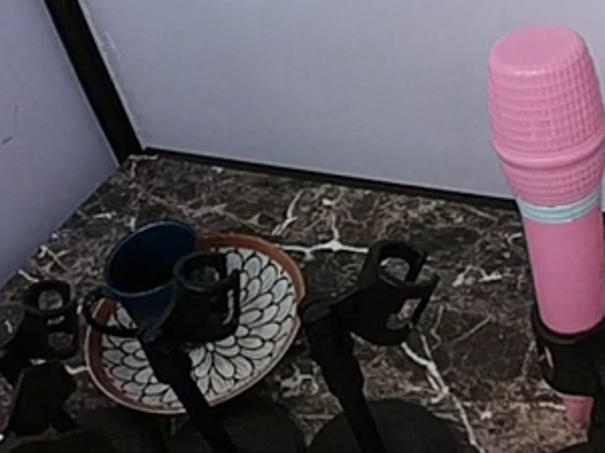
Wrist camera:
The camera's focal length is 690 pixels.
Q1. How far is the spot at <557, 375> from where the picture was taken, in centimetres?
A1. 31.7

Q2. What depth would a depth sensor at the camera report for the spot at <595, 417>, in centimetres?
A2. 30.6

Q3. What's the distance from my viewpoint to the spot at <501, 143>, in centimetres?
A3. 24.3

Q4. Check which of the spot at <325, 343> and the spot at <583, 339> is farther from the camera.
A4. spot at <325, 343>

